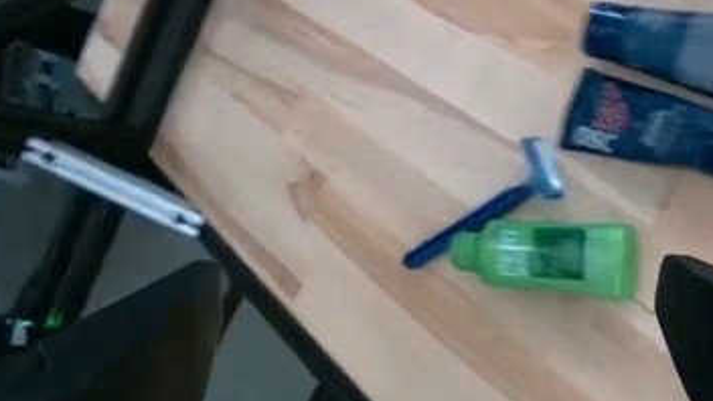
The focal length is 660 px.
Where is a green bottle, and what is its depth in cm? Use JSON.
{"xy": [531, 256], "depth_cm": 33.5}
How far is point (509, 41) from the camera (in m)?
0.390
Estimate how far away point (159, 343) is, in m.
0.083
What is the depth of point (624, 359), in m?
0.327
